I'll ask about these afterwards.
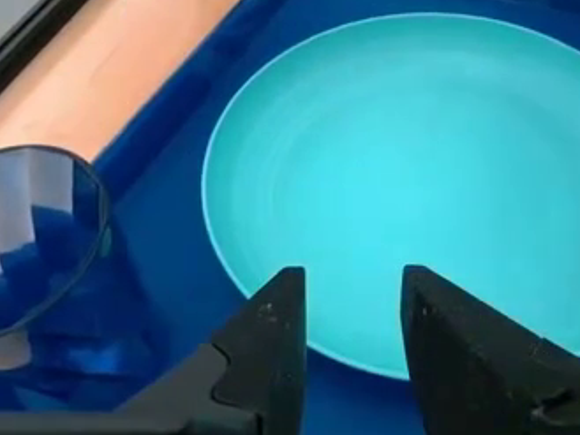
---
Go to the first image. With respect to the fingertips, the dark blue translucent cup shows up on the left side of the frame.
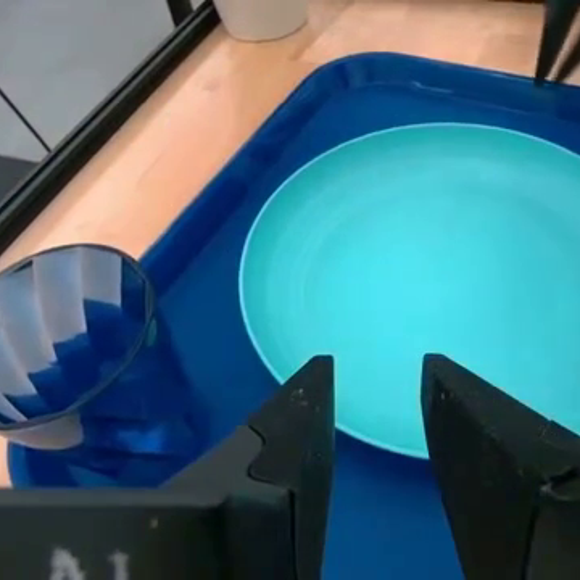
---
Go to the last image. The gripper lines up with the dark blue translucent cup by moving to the left.
